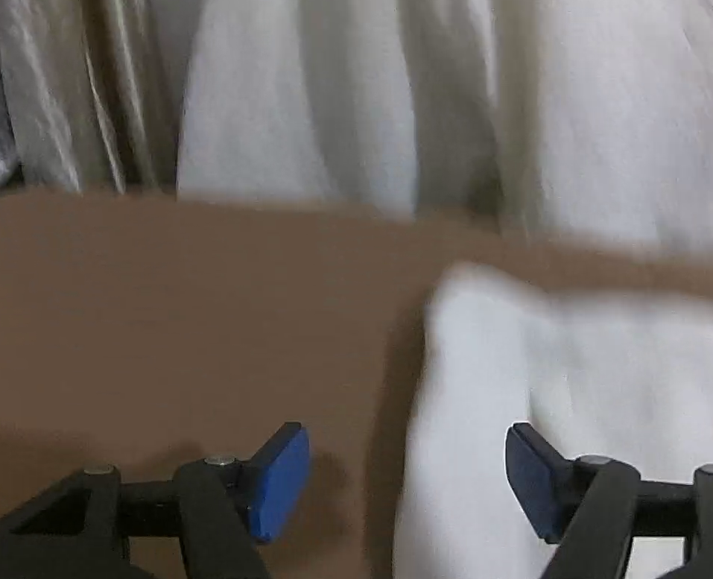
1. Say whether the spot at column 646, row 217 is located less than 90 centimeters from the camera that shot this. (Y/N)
Y
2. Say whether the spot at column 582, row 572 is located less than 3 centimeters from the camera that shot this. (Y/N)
N
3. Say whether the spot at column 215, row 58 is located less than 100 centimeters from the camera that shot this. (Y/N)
Y
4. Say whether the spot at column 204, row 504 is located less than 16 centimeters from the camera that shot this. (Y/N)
Y
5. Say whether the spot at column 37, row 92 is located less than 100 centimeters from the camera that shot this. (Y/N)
Y
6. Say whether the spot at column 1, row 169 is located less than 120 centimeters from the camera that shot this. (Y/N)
Y
